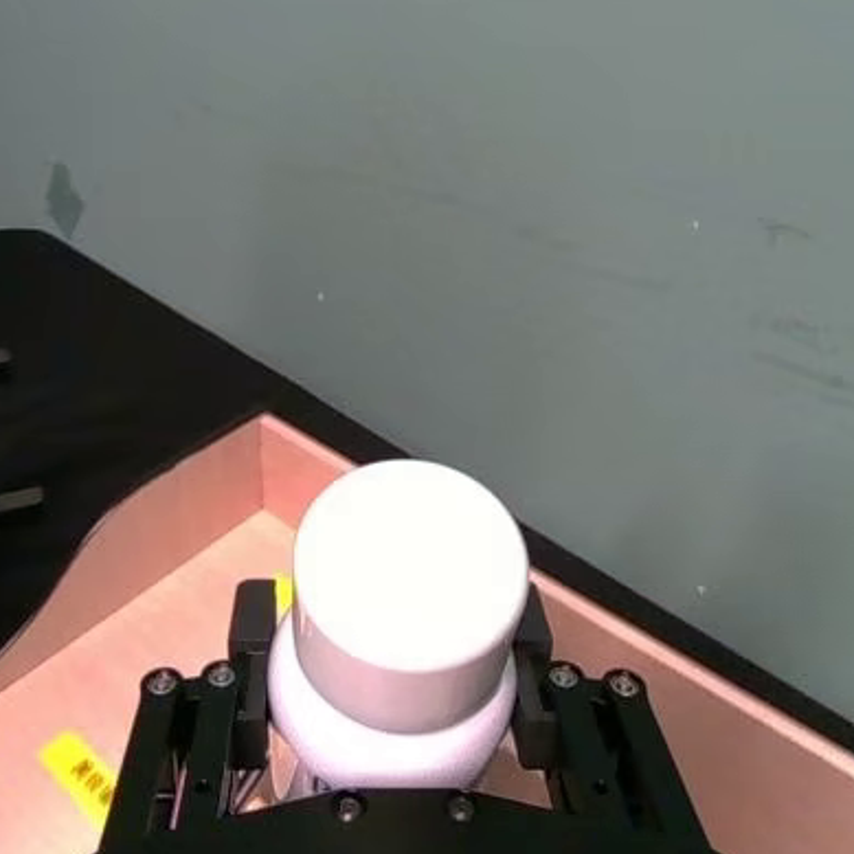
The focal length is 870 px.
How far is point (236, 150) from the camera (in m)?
0.596
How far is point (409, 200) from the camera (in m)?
0.501
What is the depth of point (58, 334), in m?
0.692
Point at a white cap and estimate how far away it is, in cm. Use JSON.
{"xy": [407, 554], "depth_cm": 12.5}
